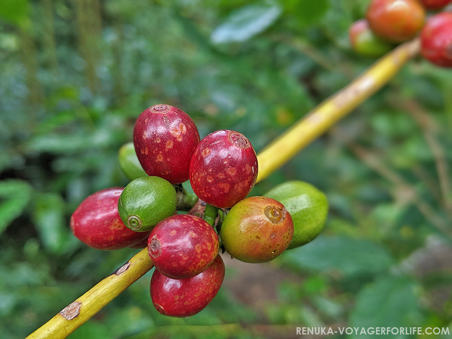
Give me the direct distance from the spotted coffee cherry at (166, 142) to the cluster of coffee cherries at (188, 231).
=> 1.8 cm
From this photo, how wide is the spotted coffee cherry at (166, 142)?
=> 1.2 cm
